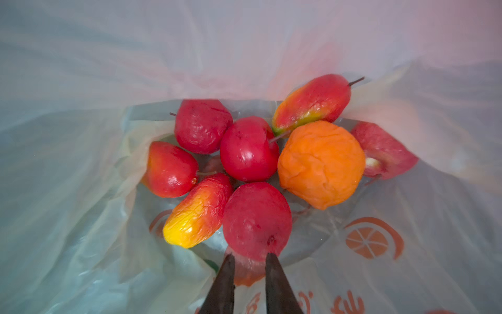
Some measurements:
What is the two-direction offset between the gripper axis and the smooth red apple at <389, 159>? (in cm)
The sideways and vertical offset from the gripper's axis to the smooth red apple at <389, 159> is 12.1 cm to the right and 2.1 cm up.

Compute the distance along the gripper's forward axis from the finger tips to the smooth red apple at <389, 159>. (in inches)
3.0 in forward.

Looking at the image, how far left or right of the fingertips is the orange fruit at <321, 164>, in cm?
5.3 cm to the right to line up with the orange fruit at <321, 164>.

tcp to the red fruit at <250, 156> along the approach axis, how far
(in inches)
About 3.1 in, forward only.

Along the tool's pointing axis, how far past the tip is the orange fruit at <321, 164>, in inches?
Approx. 2.1 in.

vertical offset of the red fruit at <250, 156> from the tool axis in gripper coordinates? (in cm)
For the arm to point straight at the red fruit at <250, 156>, its up/down shift in the end effector's frame is 2.2 cm up.

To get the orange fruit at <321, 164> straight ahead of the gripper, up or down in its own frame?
In the gripper's frame, pointing straight at the orange fruit at <321, 164> requires the gripper to move up.

